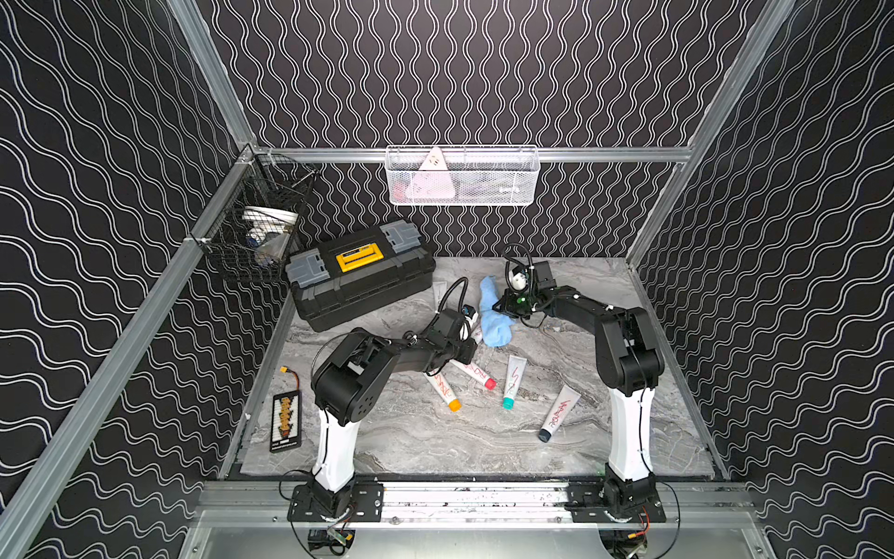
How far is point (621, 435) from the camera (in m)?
0.634
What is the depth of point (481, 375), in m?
0.922
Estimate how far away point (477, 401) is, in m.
0.907
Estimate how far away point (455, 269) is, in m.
1.199
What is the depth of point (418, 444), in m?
0.841
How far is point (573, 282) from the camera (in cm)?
117.1
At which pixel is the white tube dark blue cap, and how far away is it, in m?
(568, 396), 0.910 m
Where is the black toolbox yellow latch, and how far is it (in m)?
(356, 276), 0.963 m
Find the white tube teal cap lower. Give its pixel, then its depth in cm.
(516, 364), 96.2 cm
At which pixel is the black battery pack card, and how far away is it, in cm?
(287, 435), 83.9 cm
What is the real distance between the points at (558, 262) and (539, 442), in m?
0.629
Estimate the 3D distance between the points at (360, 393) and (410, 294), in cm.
62.1
